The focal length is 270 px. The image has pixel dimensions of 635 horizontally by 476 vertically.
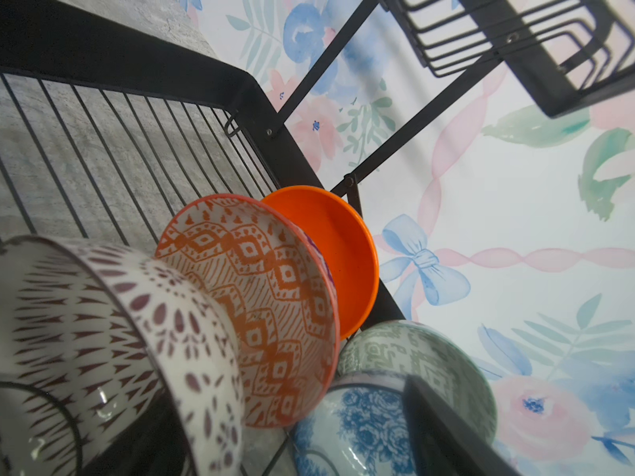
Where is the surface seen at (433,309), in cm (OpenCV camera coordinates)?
(17.3, 10.2, 41.7)

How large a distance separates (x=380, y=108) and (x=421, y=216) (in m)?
0.146

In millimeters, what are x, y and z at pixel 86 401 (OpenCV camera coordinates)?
(-109, 72, 118)

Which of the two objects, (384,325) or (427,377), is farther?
(427,377)

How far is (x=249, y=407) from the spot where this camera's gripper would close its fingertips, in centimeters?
7.4

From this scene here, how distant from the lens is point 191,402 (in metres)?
0.061

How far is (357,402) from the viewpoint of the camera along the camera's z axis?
205 millimetres

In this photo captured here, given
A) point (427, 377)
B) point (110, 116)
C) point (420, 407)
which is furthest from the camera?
point (427, 377)

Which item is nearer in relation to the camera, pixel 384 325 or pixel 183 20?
pixel 384 325

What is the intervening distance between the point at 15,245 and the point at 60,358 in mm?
67

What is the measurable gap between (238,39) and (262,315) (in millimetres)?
394

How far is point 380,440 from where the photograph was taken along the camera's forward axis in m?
0.206

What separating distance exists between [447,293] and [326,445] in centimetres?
28.2

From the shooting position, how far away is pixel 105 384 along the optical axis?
123 mm

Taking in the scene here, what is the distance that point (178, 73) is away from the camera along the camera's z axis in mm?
224

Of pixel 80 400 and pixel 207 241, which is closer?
pixel 80 400

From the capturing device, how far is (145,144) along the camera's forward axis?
226 mm

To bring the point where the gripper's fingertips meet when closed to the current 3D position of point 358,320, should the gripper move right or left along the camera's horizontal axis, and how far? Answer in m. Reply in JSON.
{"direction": "right", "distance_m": 0.036}

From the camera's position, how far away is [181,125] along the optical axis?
0.267 meters

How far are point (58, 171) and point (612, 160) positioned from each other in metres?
0.492

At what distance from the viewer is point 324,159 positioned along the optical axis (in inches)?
15.86

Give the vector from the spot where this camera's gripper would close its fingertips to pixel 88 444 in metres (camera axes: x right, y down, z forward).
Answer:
(-0.096, 0.038, 0.020)

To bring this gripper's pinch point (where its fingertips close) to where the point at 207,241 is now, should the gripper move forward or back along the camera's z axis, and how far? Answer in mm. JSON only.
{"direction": "forward", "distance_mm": 69}

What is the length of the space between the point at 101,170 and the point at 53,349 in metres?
0.130

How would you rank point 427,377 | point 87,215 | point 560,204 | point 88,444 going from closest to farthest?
1. point 88,444
2. point 87,215
3. point 427,377
4. point 560,204

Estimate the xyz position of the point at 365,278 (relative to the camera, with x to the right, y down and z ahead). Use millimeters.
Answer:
(33, 27, 193)

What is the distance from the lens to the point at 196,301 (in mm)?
82
